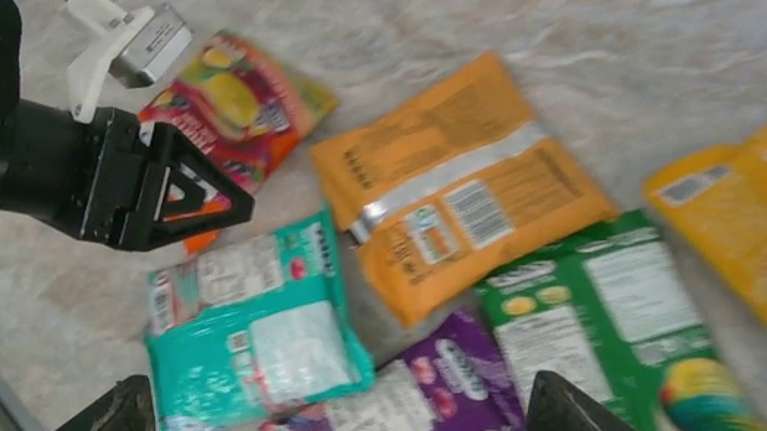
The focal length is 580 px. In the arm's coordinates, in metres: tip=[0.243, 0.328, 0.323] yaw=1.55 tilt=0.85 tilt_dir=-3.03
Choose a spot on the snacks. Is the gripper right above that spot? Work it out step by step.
Snacks: pixel (456, 195)
Where the gripper would land: (410, 423)
Offset right in the picture ≈ 0.039 m
Offset up in the picture ≈ 0.147 m
Picture right, in the arm's axes = (cos(yaw), sin(yaw)) = (cos(1.55), sin(1.55)) = (0.021, 1.000)
Picture up, in the arm's axes = (-sin(yaw), cos(yaw)) = (-1.000, 0.021)
Move = offset right · picture right + offset up · picture up = 0.039 · (0.021, 1.000) + 0.147 · (-1.000, 0.021) = (-0.146, 0.042) m
Goal = tip + move = (0.243, 0.328) + (-0.146, 0.042) = (0.097, 0.370) m
Length of the move = √((-0.146)² + 0.042²) = 0.152 m
Lined up (within 0.02 m)? 0.152 ≥ 0.02, so no
